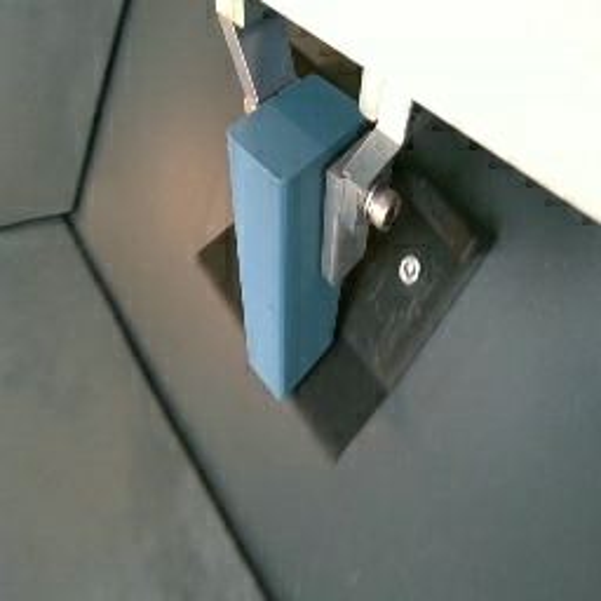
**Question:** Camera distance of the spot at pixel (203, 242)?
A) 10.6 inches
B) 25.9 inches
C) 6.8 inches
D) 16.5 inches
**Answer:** A)

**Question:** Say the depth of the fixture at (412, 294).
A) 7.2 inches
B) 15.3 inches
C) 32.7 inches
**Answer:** A)

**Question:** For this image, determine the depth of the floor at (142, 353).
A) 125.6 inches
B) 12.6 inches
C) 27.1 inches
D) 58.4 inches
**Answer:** B)

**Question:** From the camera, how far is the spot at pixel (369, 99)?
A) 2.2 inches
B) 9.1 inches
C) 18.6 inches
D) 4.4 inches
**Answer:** D)

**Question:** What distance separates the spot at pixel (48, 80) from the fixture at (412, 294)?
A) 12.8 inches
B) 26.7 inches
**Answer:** A)

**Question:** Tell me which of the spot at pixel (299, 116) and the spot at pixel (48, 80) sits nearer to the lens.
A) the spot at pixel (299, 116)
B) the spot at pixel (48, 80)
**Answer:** A)

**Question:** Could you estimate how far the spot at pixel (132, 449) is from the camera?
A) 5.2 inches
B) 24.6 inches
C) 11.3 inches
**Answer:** C)

